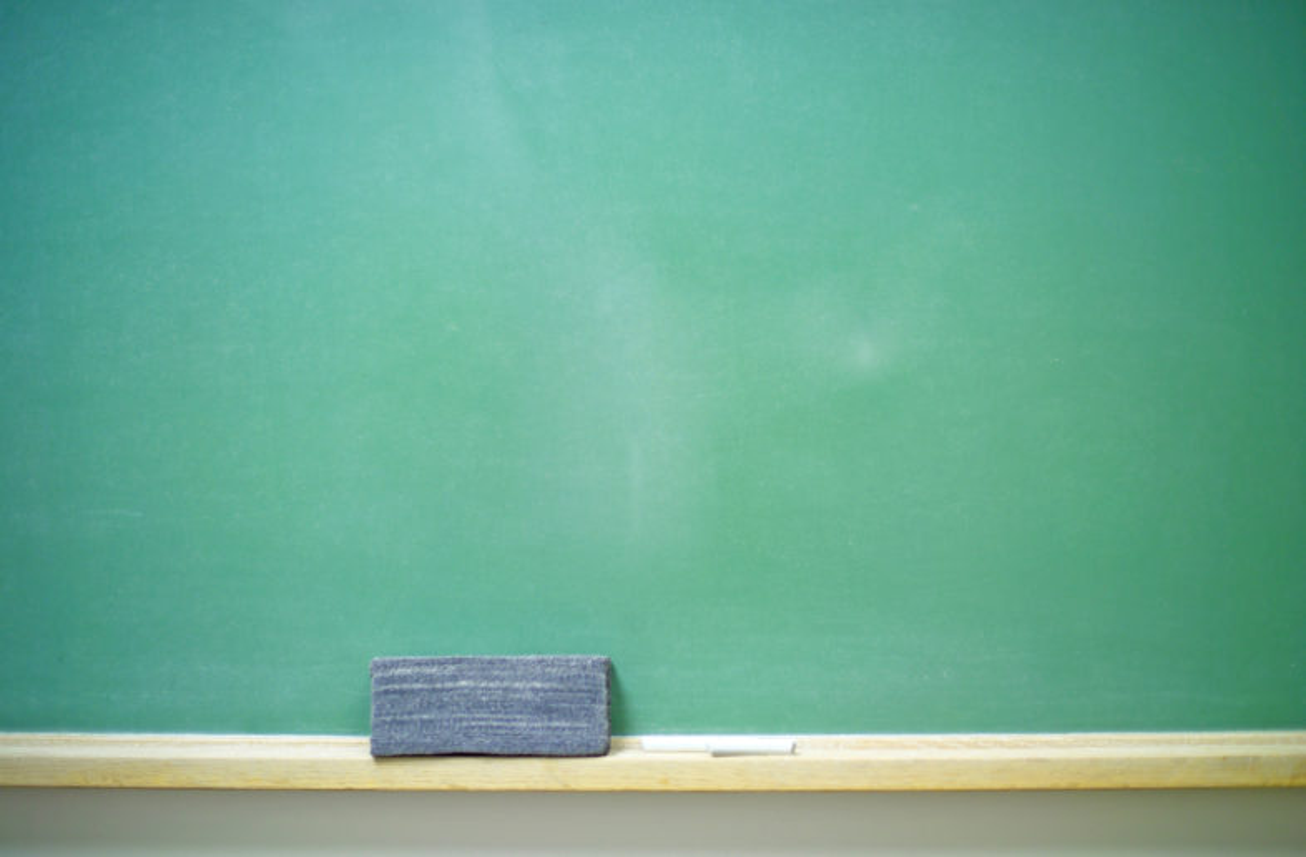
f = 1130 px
Q: Please report the distance between the lens and the chalkboard eraser. I need it in millimeters. Use a full sentence.
A: Measured from the camera, the chalkboard eraser is 609 mm away.
Q: I want to know how far the chalkboard eraser near (490, 706) is from the point at (185, 660). I need it in millimeters. Use a full sentence.
A: The distance from the chalkboard eraser near (490, 706) to the point at (185, 660) is 173 mm.
Q: Is it more than 270 mm from the camera to the point at (185, 660)?
A: yes
